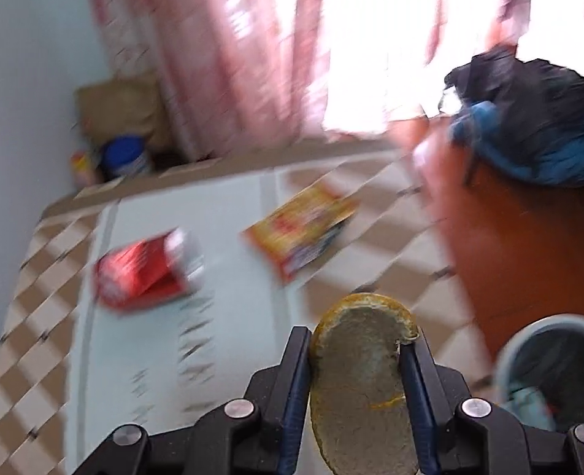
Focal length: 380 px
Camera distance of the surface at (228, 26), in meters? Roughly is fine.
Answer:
0.82
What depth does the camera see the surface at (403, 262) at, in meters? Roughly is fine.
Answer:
0.37
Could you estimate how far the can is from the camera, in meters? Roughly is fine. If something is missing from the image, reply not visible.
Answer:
0.35
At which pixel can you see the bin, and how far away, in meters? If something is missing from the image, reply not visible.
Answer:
(567, 384), 0.51 metres
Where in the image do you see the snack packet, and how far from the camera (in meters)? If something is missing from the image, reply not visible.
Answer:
(305, 231), 0.39 metres
